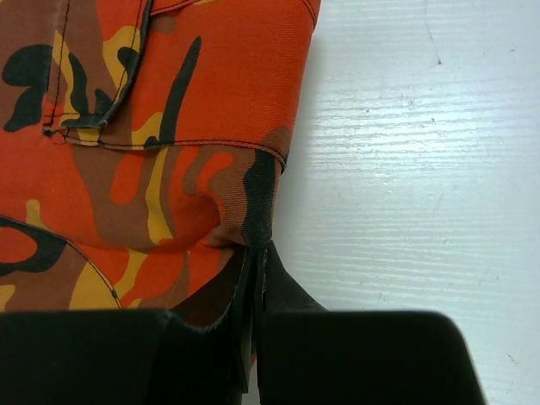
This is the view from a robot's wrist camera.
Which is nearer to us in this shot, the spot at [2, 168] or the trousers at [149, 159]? The trousers at [149, 159]
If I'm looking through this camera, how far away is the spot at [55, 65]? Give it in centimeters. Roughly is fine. About 19 cm
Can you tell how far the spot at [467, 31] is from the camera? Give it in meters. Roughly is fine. About 0.18 m
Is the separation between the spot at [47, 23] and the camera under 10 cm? No
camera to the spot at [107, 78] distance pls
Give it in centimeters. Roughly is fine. About 18 cm
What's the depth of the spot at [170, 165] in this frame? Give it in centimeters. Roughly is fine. About 15 cm
